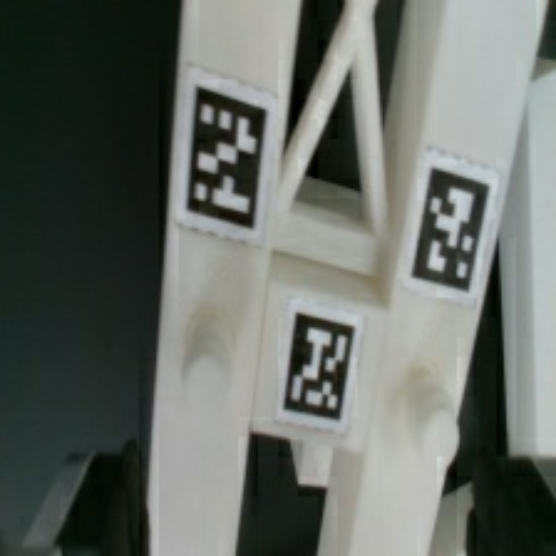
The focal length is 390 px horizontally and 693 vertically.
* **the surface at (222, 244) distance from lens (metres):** 0.113
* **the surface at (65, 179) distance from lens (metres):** 0.202
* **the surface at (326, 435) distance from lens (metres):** 0.131
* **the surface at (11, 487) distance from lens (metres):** 0.232
